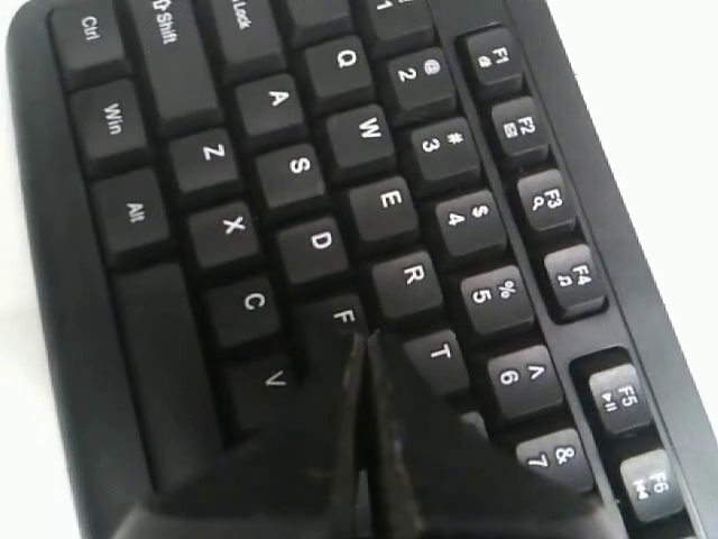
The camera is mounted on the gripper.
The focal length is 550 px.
Question: Measure how far the keyboard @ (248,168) sits above or below the gripper's centerline in the wrist view. Report lengths in inches. Just the number. Positive means up.
Answer: 1.7

Question: The distance from the gripper fingertips to the key @ (163,350) is what (inches)? Just the number.
Answer: 1.9

Question: How far ahead of your fingertips is the keyboard, counting only the way the gripper faces (inches)? Just the number.
Answer: 1.3

Question: I need to center on the keyboard. Shift left or right?
Answer: left

